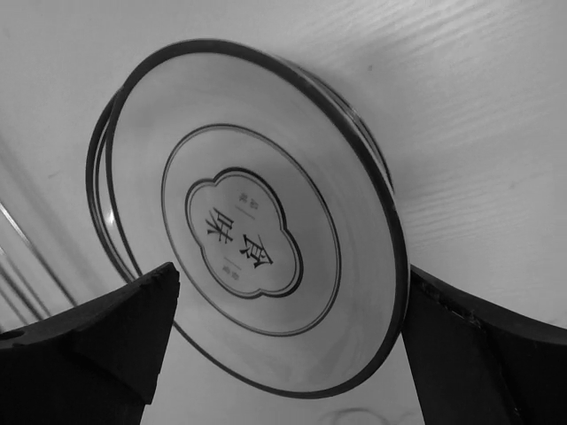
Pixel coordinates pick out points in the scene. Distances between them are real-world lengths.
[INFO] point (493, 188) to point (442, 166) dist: 27 millimeters
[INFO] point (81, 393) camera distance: 78 millimeters
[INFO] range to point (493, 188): 173 millimeters
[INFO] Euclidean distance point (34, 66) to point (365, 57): 196 millimeters
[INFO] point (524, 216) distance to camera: 175 millimeters
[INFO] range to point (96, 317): 87 millimeters
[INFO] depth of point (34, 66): 209 millimeters
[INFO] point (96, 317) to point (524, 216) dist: 193 millimeters
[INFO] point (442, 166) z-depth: 175 millimeters
